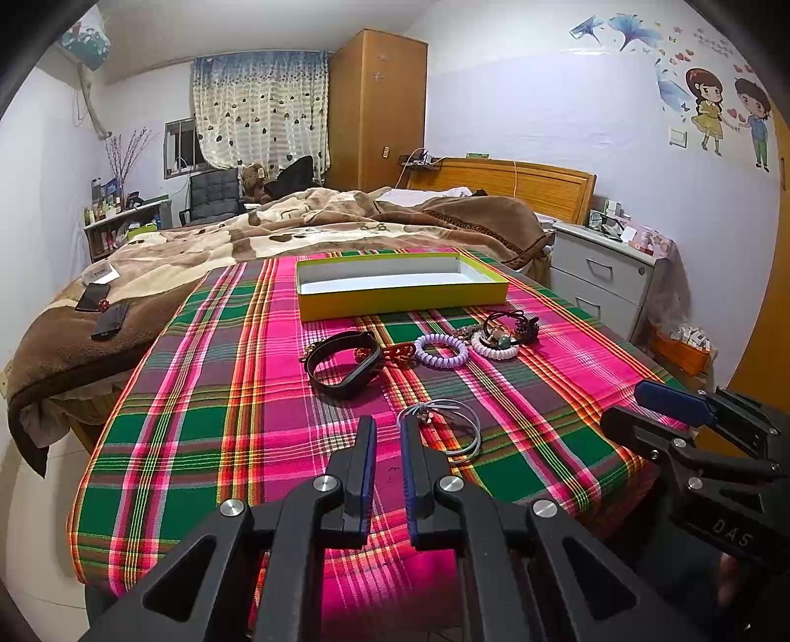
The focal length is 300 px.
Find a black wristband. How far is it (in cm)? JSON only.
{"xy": [330, 346], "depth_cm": 26.1}
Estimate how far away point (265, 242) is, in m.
0.890
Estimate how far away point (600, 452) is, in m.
0.180
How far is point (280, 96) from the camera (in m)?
1.923
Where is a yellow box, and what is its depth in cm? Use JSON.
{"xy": [352, 275], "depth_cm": 47.1}
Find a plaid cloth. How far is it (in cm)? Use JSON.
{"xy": [220, 415], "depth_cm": 20.3}
